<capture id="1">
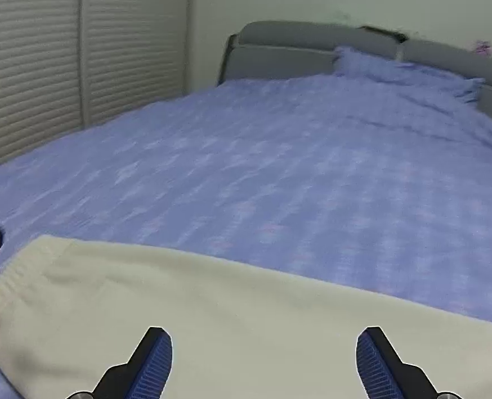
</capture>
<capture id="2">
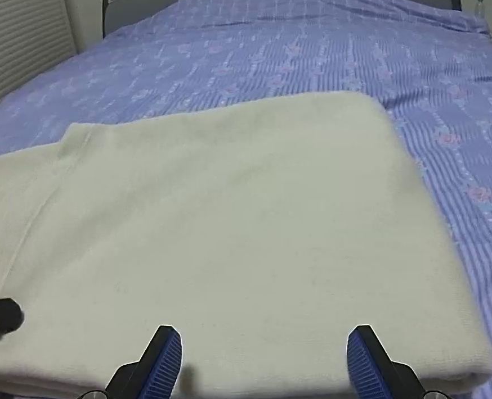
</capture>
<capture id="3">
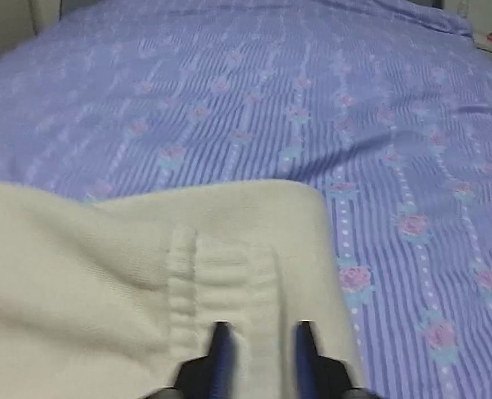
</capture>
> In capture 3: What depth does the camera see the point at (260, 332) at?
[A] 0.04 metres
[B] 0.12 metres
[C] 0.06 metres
B
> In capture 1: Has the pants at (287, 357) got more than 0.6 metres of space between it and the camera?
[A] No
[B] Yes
A
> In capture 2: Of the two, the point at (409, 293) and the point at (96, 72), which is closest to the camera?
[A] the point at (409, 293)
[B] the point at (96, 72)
A
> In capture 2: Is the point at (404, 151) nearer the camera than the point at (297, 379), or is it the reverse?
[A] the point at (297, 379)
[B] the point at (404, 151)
A
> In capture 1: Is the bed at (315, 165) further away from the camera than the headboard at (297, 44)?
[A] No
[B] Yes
A
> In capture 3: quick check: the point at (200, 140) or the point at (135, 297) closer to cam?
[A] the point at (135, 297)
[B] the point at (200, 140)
A
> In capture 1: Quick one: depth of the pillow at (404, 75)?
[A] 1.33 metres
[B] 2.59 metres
A
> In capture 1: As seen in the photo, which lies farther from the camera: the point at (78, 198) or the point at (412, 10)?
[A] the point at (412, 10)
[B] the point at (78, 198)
A
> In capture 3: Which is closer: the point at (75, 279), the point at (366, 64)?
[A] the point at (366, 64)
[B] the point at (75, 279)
B
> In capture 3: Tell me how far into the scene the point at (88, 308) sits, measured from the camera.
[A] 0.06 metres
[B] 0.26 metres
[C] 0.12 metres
C
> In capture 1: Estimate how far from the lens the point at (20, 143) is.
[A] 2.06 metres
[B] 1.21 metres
B
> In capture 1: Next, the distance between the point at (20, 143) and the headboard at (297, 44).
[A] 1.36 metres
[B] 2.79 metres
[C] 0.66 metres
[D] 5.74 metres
A
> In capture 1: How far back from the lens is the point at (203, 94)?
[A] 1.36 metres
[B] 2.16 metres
A
